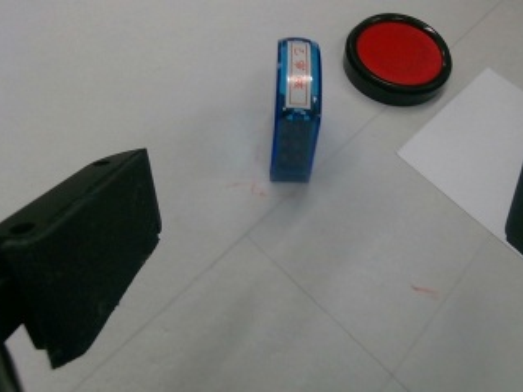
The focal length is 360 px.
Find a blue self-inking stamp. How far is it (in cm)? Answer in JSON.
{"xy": [298, 93], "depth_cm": 14.6}
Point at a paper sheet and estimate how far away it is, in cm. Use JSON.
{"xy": [492, 126], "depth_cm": 22.0}
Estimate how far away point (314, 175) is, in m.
0.193
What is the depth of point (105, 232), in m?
0.069
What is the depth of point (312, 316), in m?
0.161
